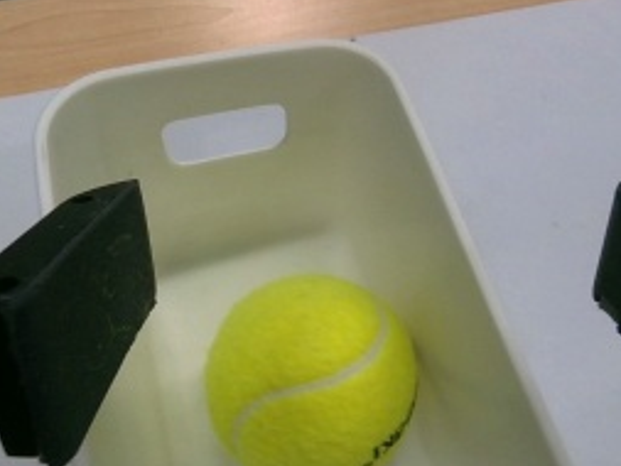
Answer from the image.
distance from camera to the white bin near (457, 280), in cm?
13.4
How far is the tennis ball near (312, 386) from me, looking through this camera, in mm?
144
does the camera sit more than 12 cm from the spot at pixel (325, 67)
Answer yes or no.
yes
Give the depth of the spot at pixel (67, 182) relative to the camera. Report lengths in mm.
149
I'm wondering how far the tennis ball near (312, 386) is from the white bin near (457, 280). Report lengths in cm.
4.9
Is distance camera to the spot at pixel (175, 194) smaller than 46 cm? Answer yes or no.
yes
